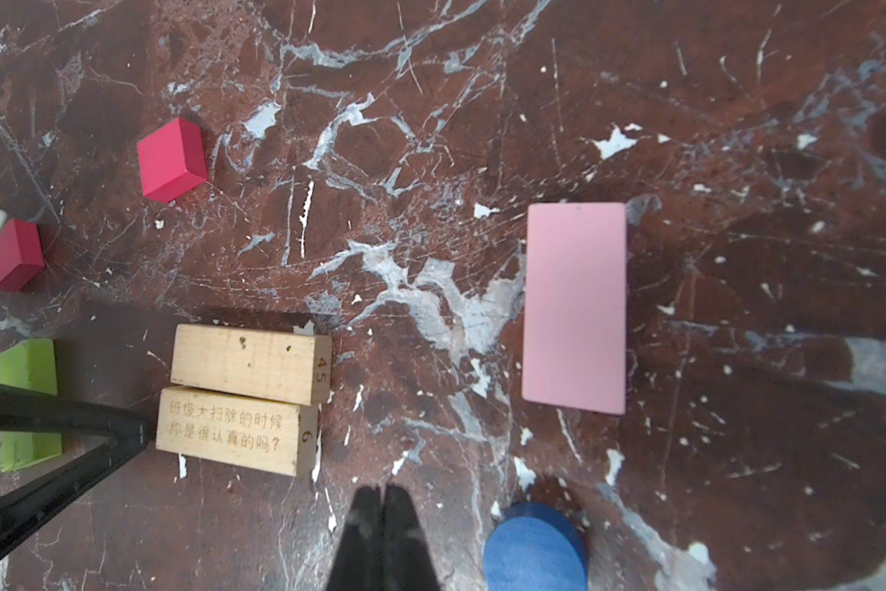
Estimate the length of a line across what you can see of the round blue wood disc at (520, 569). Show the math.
Physical size ≈ 3.0 cm
Opposite edges: (483, 569), (586, 569)
Size in the image = 586 − 483 = 103 px
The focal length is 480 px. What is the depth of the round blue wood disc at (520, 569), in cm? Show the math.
Depth = focal length × physical size / size in the image = 480 × 3.0 / 103 = 14.0 cm
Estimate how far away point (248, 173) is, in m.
0.234
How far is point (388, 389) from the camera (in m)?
0.187
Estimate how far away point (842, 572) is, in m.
0.126
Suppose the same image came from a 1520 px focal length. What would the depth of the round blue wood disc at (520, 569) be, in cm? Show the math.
Depth = focal length × physical size / size in the image = 1520 × 3.0 / 103 = 44.3 cm
